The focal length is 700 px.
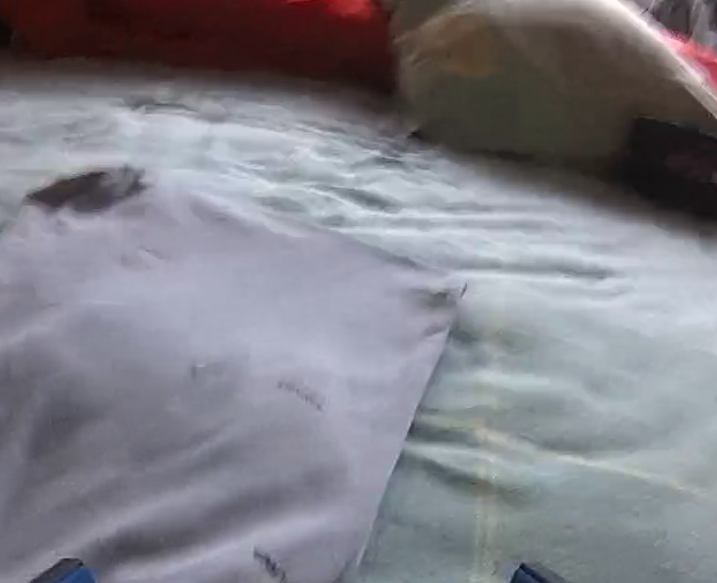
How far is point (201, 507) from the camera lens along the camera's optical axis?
18.4 centimetres

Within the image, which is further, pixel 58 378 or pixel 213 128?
pixel 213 128

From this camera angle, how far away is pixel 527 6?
2.338 ft

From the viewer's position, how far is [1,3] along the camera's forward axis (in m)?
0.764

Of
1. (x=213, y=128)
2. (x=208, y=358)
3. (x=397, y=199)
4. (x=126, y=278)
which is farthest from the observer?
(x=213, y=128)

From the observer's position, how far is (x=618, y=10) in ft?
2.393

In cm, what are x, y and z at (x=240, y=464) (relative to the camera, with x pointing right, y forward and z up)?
(-3.5, 20.2, -5.1)

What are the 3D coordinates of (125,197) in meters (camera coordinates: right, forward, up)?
(-0.120, 0.350, 0.051)

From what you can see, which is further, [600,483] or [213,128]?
[213,128]

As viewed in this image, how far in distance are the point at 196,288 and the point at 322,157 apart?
251mm

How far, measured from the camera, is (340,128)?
58.9cm

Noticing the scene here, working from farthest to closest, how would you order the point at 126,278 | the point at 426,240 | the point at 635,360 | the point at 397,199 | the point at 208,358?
the point at 397,199 → the point at 426,240 → the point at 635,360 → the point at 126,278 → the point at 208,358

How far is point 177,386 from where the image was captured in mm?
224

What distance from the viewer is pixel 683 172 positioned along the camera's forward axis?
65.7cm

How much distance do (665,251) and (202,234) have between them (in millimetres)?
351

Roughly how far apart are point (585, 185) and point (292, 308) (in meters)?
0.389

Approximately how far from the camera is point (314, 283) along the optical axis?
0.341 meters

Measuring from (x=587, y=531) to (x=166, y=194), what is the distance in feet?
0.839

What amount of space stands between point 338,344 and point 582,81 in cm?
51.4

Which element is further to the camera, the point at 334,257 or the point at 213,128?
the point at 213,128

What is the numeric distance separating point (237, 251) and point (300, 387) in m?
0.122

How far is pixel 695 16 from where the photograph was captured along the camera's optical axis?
6.123ft

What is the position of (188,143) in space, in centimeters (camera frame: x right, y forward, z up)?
(-12.2, 49.6, 11.1)
